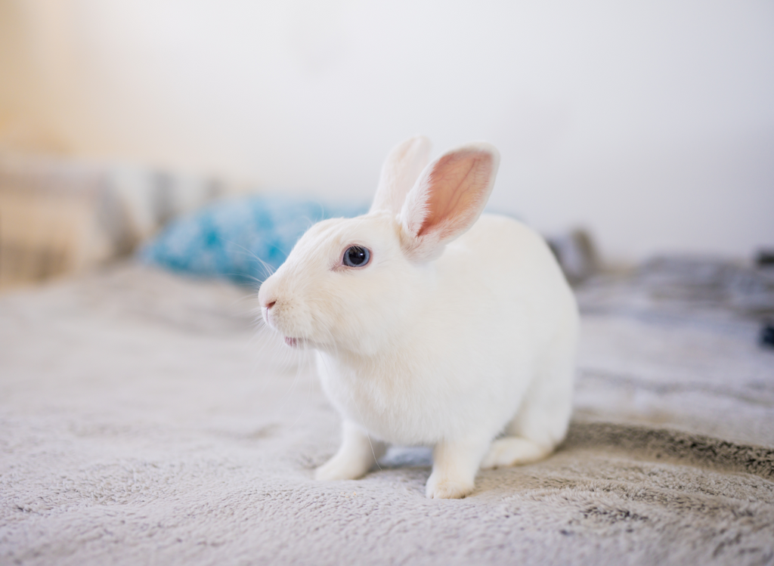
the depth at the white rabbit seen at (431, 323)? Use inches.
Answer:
17 in.
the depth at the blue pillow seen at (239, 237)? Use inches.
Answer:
44 in.
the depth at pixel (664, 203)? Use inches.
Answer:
48 in.
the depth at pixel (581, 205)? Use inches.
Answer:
50 in.
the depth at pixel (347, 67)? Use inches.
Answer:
53 in.
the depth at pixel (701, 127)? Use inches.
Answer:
45 in.
